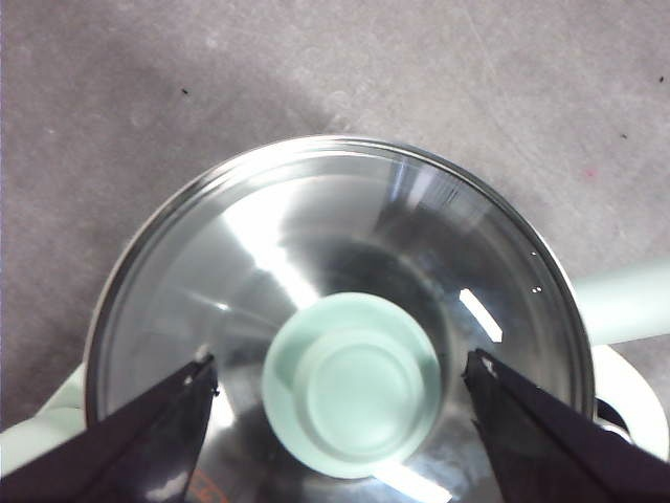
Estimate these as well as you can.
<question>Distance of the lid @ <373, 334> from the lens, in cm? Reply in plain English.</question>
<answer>Its depth is about 11.2 centimeters.</answer>
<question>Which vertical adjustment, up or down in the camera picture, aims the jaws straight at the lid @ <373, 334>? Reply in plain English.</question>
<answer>That's a move up.</answer>
